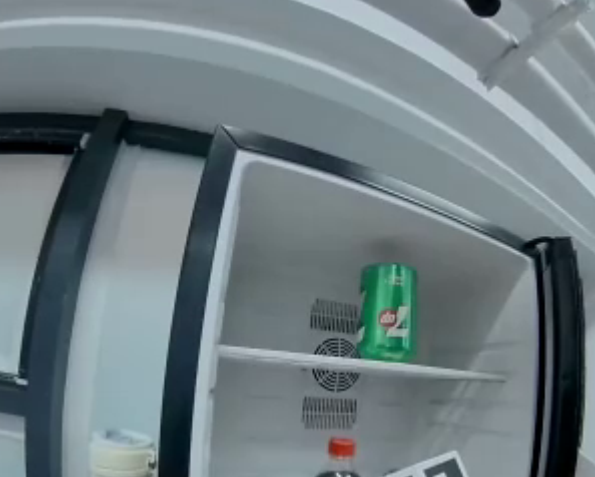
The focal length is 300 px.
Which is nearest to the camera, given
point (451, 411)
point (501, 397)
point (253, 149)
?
point (253, 149)

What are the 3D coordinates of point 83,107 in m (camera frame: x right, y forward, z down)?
(-0.708, 0.942, -0.481)

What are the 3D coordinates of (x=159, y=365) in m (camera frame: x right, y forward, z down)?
(-0.408, 0.779, 0.343)

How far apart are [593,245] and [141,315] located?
219.1cm

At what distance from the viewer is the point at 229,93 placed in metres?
0.908

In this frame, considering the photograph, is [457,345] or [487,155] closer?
[457,345]

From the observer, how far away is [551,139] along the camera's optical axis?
104.3cm

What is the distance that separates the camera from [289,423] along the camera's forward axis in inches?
14.31

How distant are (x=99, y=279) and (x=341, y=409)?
805mm

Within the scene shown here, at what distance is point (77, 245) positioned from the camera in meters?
0.767

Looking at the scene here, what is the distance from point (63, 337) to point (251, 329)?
64.6cm

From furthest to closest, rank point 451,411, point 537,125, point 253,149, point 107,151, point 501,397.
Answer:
1. point 537,125
2. point 107,151
3. point 451,411
4. point 501,397
5. point 253,149

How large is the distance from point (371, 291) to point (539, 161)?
52.80 inches

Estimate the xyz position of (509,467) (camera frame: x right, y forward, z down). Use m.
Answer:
(0.263, 0.241, 0.262)

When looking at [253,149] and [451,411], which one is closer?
[253,149]

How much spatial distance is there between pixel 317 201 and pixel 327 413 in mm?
300

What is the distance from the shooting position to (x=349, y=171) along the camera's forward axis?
286 millimetres

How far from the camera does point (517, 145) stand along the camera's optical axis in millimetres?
1109

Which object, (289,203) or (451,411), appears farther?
(451,411)

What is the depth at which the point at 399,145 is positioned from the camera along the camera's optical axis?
3.290 ft

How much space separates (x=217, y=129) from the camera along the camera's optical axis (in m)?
0.262

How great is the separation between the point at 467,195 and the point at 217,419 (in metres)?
1.214

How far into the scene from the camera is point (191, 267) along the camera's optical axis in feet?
0.688
